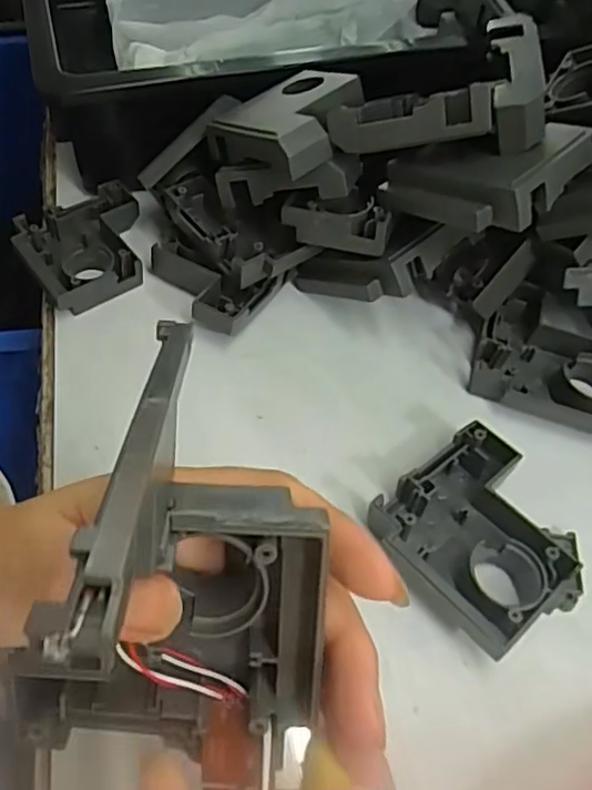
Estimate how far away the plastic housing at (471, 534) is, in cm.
29.9
